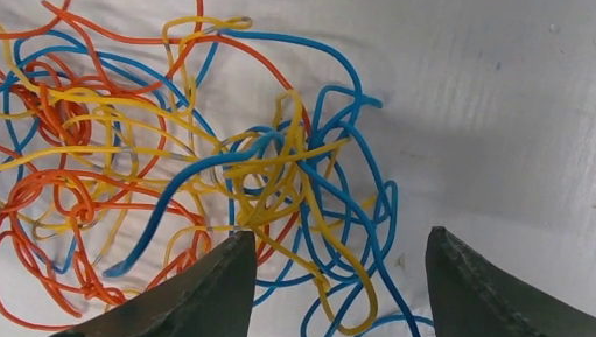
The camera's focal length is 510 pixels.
the point at (444,117) depth beyond the point at (518,281) ... 0.06 m
Distance (the point at (263,49), the point at (534,134)) ... 0.09 m
larger camera distance the point at (320,77) or the point at (534,134) ... The point at (320,77)
